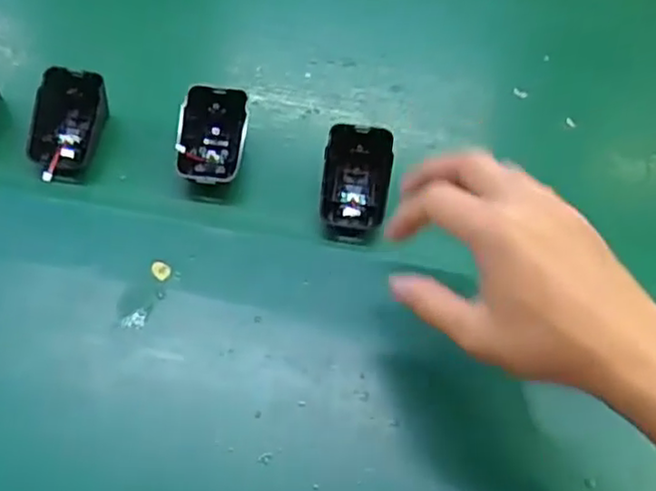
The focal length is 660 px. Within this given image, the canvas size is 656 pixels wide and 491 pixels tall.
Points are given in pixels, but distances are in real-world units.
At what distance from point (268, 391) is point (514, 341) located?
15.4cm

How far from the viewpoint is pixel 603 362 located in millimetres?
272

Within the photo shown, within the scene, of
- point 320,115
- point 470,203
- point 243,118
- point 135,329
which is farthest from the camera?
point 320,115

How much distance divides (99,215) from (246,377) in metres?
0.155

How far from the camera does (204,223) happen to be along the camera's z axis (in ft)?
1.475

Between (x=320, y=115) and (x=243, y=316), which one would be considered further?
(x=320, y=115)

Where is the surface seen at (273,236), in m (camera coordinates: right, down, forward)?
(-0.037, -0.006, 0.449)

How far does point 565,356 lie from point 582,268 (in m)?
0.038

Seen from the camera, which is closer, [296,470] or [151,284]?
[296,470]

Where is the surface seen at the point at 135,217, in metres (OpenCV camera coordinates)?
(-0.129, -0.019, 0.442)

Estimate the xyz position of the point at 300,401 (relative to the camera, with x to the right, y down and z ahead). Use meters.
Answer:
(-0.016, 0.090, 0.380)

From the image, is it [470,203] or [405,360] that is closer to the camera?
[470,203]

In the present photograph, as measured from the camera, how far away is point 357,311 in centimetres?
41.2

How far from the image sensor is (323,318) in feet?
1.344

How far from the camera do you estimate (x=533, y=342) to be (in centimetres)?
28.4

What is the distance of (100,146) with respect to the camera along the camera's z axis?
1.556ft

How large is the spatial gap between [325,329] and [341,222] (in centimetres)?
8.2

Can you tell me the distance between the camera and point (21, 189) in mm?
448

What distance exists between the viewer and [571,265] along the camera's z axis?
0.914 feet

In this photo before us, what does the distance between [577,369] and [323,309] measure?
0.569ft

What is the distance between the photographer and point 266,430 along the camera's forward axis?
14.52 inches

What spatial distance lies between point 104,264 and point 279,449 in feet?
0.537

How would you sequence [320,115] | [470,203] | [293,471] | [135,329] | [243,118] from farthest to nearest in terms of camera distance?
1. [320,115]
2. [243,118]
3. [135,329]
4. [293,471]
5. [470,203]
